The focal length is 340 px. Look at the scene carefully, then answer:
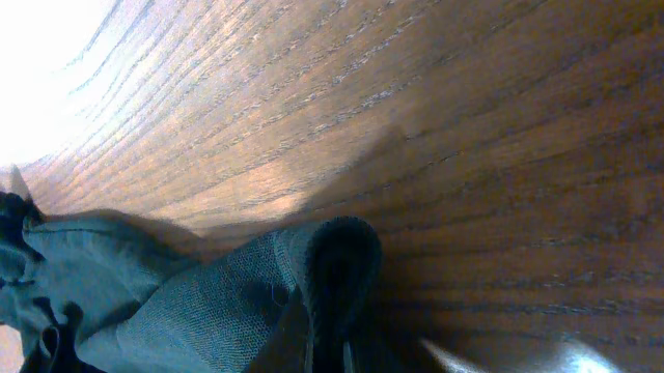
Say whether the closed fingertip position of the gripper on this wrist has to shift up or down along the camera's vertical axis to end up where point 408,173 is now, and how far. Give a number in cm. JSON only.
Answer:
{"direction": "up", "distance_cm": 3.7}

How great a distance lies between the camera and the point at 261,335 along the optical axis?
0.330ft

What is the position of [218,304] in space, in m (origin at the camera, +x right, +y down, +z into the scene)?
(-0.037, 0.040, 0.112)

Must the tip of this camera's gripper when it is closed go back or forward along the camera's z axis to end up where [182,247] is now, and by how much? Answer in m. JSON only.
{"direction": "forward", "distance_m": 0.059}

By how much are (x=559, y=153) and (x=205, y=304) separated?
111mm

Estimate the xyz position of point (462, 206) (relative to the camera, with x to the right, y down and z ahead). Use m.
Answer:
(0.028, 0.005, 0.072)

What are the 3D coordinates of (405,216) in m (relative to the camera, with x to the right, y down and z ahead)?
(0.018, 0.007, 0.080)

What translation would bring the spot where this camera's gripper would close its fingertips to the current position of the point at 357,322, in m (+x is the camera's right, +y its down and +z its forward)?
(0.006, -0.006, -0.024)

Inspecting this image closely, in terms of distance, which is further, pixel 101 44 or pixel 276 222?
pixel 101 44

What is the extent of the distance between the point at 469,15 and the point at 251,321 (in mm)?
99

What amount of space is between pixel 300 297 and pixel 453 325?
0.037 meters

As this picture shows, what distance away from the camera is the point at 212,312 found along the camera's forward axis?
11.3cm

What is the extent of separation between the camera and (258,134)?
10.3 cm

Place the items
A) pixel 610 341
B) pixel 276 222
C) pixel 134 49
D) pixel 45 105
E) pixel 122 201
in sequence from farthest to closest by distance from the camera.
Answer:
pixel 45 105, pixel 122 201, pixel 134 49, pixel 276 222, pixel 610 341

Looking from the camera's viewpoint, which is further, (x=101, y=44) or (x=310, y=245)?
(x=101, y=44)

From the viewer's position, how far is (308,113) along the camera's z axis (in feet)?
0.293

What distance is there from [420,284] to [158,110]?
0.387 ft

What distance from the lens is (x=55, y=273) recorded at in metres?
0.290

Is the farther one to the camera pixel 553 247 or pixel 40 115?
pixel 40 115

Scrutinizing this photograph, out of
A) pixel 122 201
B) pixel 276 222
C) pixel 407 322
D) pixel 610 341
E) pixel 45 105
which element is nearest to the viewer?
pixel 610 341

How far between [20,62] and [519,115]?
0.297 m

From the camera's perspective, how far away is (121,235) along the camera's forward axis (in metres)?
0.179

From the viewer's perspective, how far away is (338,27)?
7.7 centimetres

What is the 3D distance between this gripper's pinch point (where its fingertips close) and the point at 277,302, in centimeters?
1.7

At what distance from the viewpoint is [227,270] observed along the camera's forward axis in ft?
0.375

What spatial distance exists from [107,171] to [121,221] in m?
0.029

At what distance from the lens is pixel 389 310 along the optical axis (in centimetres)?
9.1
